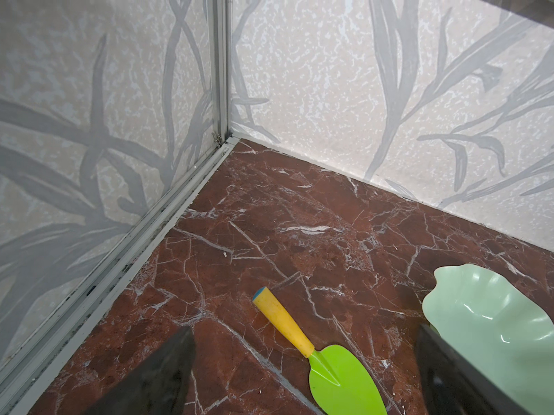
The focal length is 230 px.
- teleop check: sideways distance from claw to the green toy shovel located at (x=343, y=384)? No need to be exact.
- Maybe 0.05 m to the right.
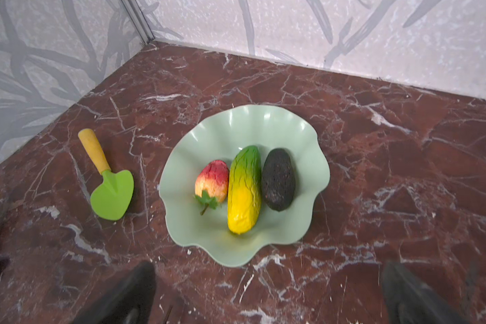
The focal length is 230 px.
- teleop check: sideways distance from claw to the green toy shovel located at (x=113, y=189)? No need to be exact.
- Maybe 0.26 m to the left.
